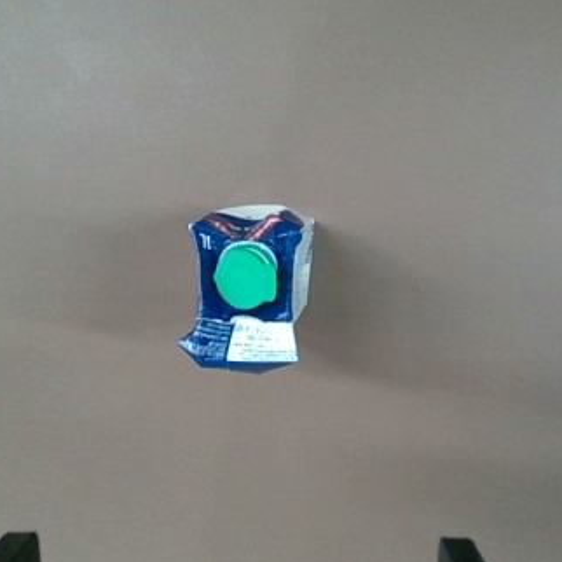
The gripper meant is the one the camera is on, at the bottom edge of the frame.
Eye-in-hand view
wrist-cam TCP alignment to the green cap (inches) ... left 0, then up 2
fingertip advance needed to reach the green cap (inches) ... 7
